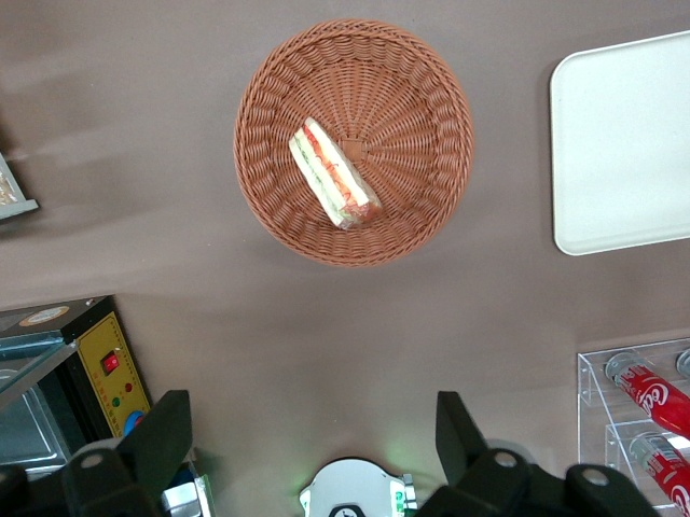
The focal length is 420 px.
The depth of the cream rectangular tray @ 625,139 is 549 mm.
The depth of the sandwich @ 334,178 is 474 mm.
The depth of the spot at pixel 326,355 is 662 mm.
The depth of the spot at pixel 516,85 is 534 mm.
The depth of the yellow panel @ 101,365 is 584 mm.
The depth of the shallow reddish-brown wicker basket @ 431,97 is 515 mm.
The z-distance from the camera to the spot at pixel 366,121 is 536 mm.
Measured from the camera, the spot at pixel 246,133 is 511 mm away.
